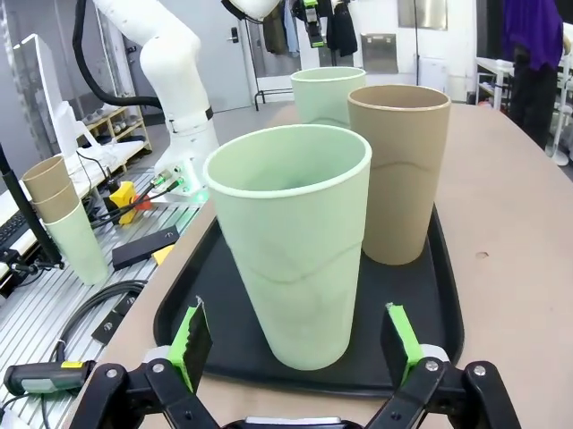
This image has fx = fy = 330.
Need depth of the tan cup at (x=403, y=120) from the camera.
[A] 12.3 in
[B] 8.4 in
B
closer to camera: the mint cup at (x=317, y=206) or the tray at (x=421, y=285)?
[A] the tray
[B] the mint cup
B
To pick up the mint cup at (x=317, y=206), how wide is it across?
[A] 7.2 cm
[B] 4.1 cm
A
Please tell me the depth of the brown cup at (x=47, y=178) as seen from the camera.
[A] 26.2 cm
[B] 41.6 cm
B
